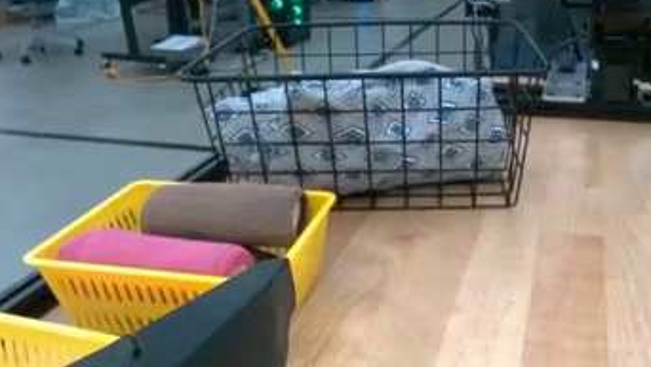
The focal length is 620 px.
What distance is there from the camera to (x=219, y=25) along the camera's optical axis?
4.673m

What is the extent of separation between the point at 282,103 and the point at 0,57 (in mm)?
5230

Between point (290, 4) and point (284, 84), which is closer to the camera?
point (284, 84)

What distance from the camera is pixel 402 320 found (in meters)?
0.372

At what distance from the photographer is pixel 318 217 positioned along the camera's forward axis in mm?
387

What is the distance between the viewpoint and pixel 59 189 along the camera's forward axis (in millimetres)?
2698

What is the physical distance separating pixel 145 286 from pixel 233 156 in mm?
173

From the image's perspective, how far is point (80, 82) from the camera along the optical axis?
4.199 metres

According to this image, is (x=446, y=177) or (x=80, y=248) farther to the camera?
(x=446, y=177)

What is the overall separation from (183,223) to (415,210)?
188 mm

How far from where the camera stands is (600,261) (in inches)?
15.92

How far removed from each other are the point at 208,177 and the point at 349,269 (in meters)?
0.190

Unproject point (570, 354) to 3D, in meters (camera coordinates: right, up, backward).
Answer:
(0.135, -0.095, -0.325)

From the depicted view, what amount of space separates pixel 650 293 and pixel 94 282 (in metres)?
0.329

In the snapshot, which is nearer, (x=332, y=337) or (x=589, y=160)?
(x=332, y=337)

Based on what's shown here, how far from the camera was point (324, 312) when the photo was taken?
0.387 m

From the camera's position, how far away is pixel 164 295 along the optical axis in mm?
343

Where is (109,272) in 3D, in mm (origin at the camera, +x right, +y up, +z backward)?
(-111, -47, -349)

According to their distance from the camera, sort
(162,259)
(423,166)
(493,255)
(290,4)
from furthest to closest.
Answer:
(290,4) > (423,166) > (493,255) > (162,259)

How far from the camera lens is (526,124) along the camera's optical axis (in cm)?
65.8

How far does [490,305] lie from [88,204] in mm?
2378

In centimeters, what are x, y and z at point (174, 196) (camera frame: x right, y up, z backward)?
(-9.4, -0.8, -41.7)

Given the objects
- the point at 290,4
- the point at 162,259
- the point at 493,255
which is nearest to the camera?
the point at 162,259
